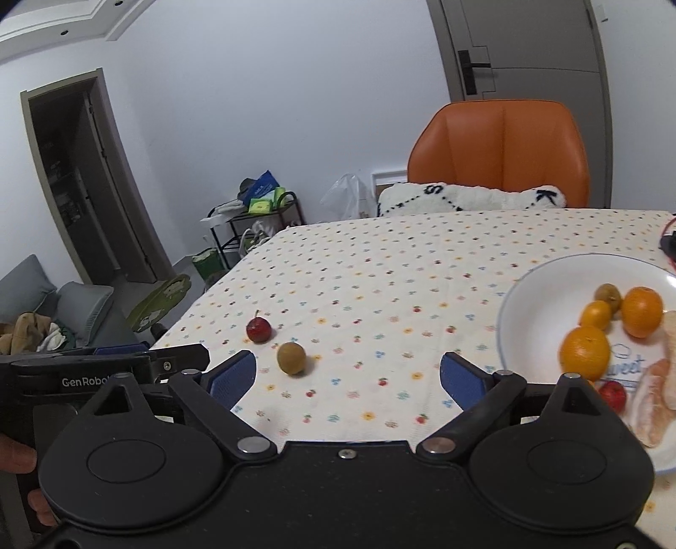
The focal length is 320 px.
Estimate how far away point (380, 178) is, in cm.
168.0
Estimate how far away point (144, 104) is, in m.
1.86
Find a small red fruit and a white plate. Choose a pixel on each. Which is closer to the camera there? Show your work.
Small red fruit: pixel (259, 330), depth ≈ 29.7 cm
White plate: pixel (543, 305), depth ≈ 21.7 cm
Comparison: 21.7 < 29.7
Answer: white plate
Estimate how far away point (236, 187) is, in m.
2.04
